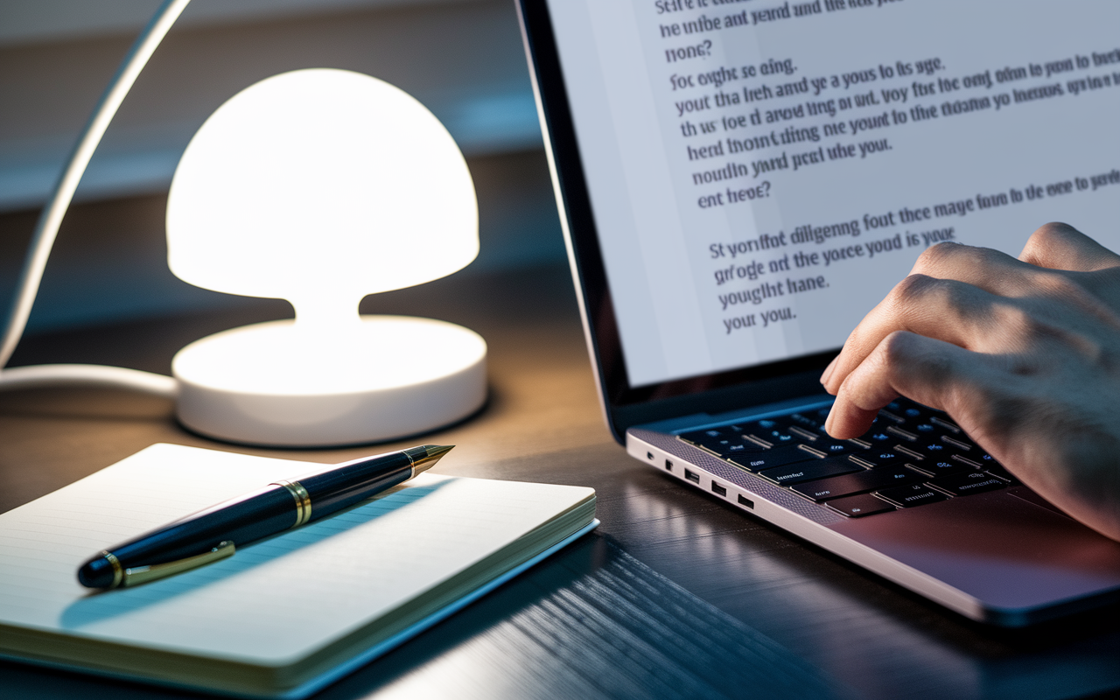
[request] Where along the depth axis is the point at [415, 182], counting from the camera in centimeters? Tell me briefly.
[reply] I'd say 65.4 centimetres.
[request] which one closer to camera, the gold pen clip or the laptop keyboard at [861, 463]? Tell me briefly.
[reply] Closer: the gold pen clip
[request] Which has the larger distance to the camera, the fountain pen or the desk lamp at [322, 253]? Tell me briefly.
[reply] The desk lamp is farther.
